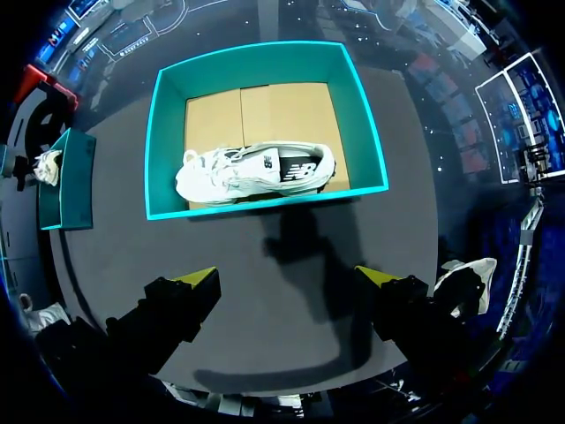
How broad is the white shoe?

77 mm

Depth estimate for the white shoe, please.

275 mm

